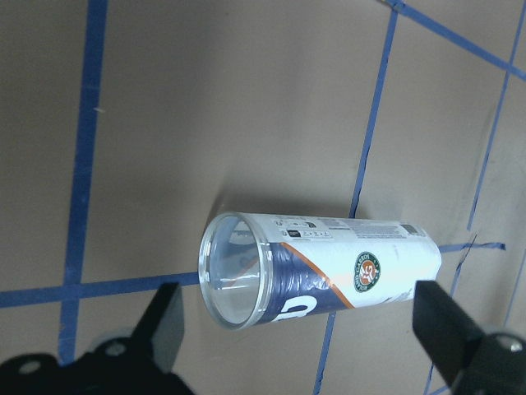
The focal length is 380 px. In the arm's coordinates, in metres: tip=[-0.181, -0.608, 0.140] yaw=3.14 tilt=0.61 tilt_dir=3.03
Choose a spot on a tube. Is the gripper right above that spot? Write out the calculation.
Tube: at (321, 267)
Where the gripper would land: (181, 212)
Offset right in the image ~ 0.065 m
Offset up in the image ~ -0.031 m
Image right, in the arm's axes = (cos(yaw), sin(yaw)) = (cos(3.14), sin(3.14)) = (-1.000, 0.002)
Image up, in the arm's axes = (-sin(yaw), cos(yaw)) = (-0.002, -1.000)
Move = offset right * image right + offset up * image up = 0.065 * (-1.000, 0.002) + (-0.031) * (-0.002, -1.000) = (-0.065, 0.031) m
Target = tip + move = (-0.181, -0.608) + (-0.065, 0.031) = (-0.246, -0.577) m
Length of the move = sqrt((-0.065)**2 + 0.031**2) = 0.072 m
Lined up (within 0.02 m)? 0.072 >= 0.02, so no
